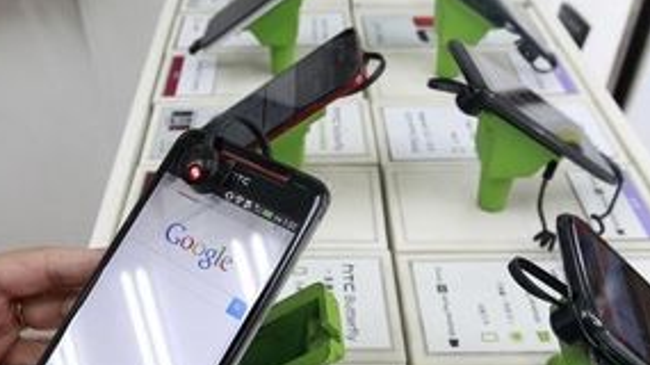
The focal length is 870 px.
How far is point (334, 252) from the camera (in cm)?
43.6
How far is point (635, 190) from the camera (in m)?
0.465
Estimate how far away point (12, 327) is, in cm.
41.9
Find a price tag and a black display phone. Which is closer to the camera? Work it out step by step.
Price tag: at (477, 309), depth ~ 40.2 cm
Black display phone: at (169, 304), depth ~ 34.7 cm
Comparison: 34.7 < 40.2
Closer to the camera: black display phone
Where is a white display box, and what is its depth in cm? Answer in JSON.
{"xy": [516, 320], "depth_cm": 39.7}
